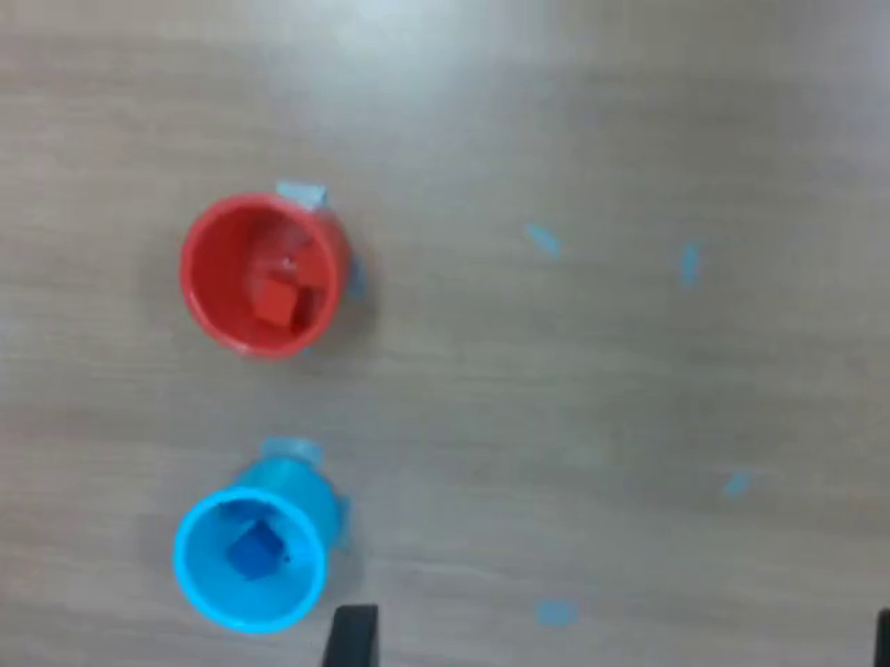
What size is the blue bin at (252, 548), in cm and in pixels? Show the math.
Physical size ≈ 9.6 cm
Edges: (223, 490), (308, 611)
Size in pixels = √((308 - 223)² + (611 - 490)²) = 148 px
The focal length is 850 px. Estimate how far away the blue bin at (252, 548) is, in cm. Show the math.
Depth = focal length · physical size / size in pixels = 850 · 9.6 / 148 = 55.1 cm
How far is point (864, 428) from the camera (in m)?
0.55
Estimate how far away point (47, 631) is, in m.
0.66
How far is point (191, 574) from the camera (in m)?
0.56
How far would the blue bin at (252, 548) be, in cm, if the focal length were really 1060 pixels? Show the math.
Depth = focal length · physical size / size in pixels = 1060 · 9.6 / 148 = 68.8 cm
